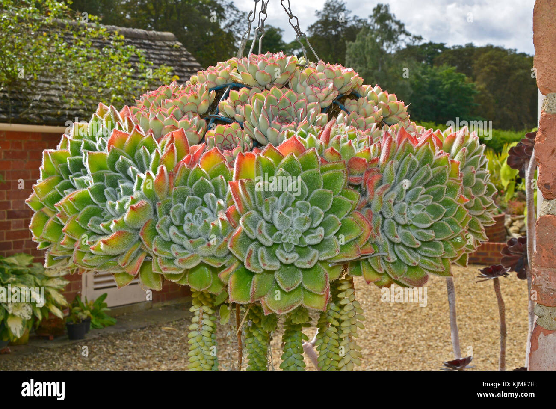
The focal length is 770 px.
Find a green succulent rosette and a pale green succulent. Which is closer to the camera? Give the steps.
Green succulent rosette: at (290, 227), depth ≈ 71.4 cm
Pale green succulent: at (279, 116), depth ≈ 84.1 cm
Compare the depths: 71.4 < 84.1
Answer: green succulent rosette
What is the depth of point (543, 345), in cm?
86.0
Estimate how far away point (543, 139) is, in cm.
83.0
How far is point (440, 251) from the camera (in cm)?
75.8
